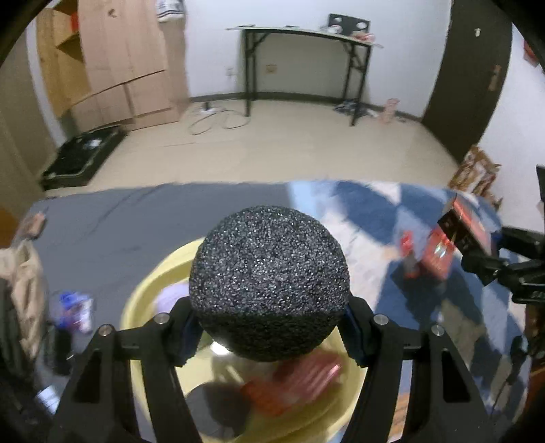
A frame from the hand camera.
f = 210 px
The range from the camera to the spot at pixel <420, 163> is 123.8cm.
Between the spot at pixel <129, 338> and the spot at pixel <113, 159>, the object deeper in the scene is the spot at pixel <113, 159>.
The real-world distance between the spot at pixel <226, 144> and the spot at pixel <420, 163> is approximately 140.4cm.
